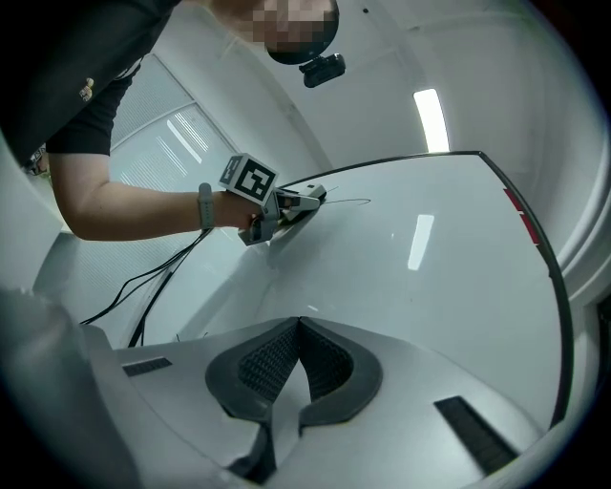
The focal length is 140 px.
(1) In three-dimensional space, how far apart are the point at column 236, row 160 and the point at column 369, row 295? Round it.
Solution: 28 centimetres.
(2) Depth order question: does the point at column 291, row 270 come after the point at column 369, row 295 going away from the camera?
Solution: Yes.
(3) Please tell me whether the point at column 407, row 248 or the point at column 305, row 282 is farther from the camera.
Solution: The point at column 305, row 282.
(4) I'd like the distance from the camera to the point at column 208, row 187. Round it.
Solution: 21 centimetres.
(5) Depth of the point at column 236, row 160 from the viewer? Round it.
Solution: 21 centimetres.
